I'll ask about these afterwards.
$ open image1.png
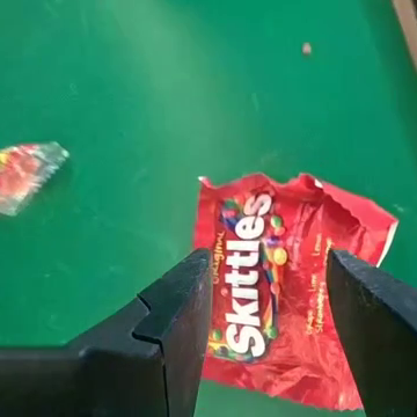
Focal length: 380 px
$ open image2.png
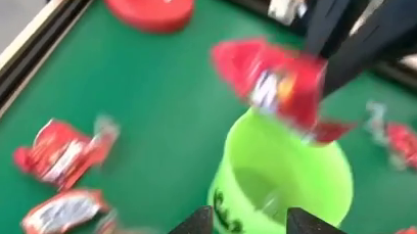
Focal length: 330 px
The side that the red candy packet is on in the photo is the left.
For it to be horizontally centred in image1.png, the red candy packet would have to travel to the left.
